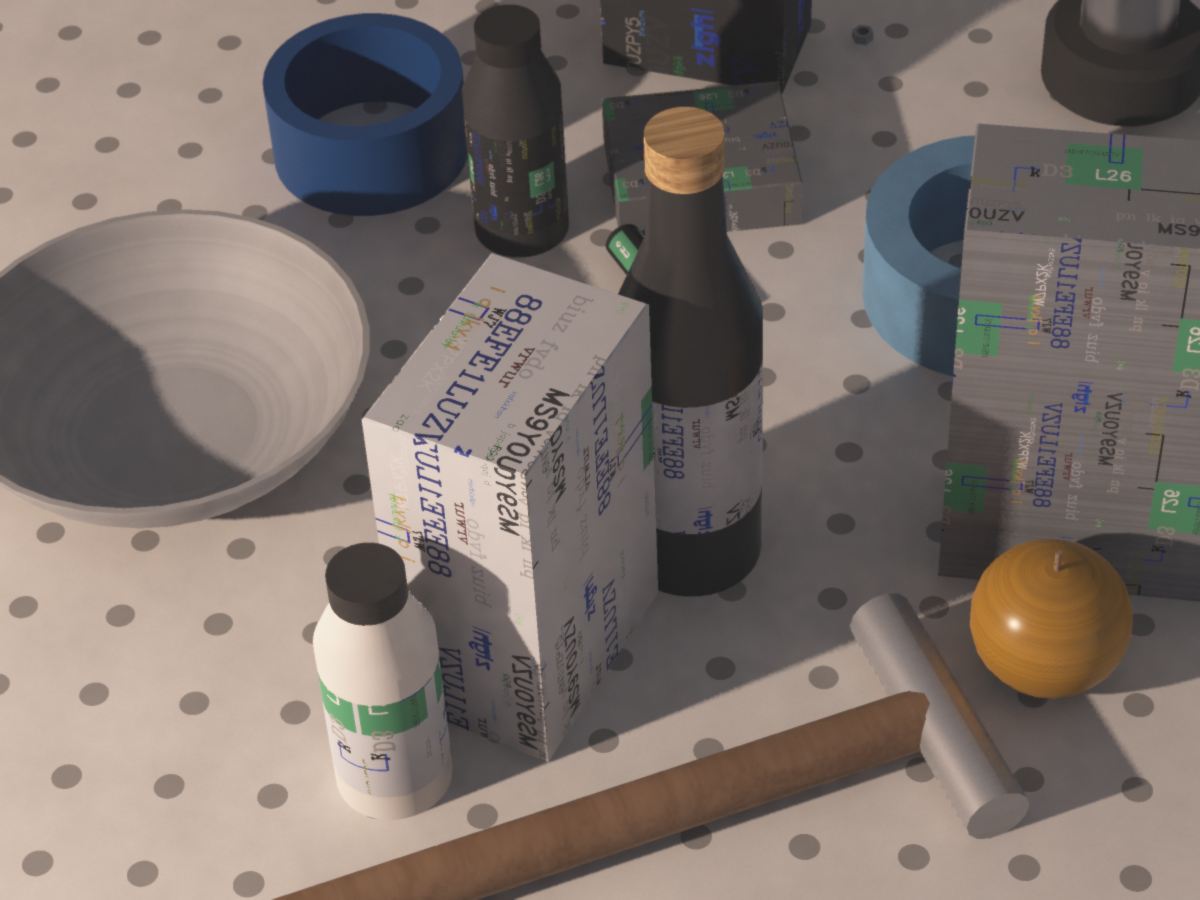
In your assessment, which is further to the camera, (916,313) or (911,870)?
(916,313)

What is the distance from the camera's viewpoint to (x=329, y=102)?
1433 mm

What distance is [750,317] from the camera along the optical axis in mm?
1115

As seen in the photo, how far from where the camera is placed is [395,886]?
1.08 m

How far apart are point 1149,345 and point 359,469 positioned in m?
0.36

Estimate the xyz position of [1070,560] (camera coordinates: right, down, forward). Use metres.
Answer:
(0.188, 0.044, 1.137)

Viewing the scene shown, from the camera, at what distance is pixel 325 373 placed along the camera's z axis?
127.9 cm

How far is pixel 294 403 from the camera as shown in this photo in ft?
4.21

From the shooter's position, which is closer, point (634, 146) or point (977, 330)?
point (977, 330)

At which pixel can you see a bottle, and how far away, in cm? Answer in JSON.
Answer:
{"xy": [699, 362], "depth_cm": 110.8}

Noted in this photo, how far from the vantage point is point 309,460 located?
4.029ft

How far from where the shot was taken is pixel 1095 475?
1.15m

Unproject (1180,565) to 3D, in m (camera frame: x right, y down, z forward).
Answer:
(0.241, 0.048, 1.182)

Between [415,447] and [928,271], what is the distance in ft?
1.05

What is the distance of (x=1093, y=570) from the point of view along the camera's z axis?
1135mm

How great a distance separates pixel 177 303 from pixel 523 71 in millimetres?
194

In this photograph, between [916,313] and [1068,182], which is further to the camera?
[916,313]

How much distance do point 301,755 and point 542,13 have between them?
1.607 ft
